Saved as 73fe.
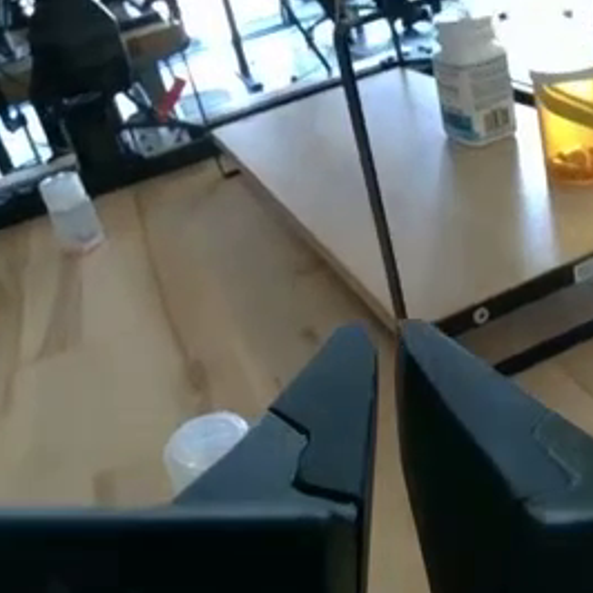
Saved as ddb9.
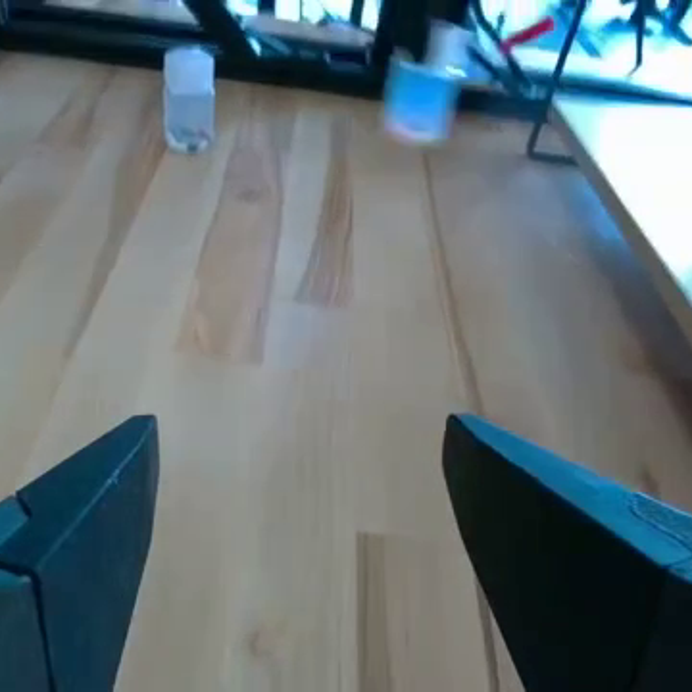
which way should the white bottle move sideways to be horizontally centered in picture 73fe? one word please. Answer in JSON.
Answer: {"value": "left"}
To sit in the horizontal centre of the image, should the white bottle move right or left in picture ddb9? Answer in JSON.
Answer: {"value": "right"}
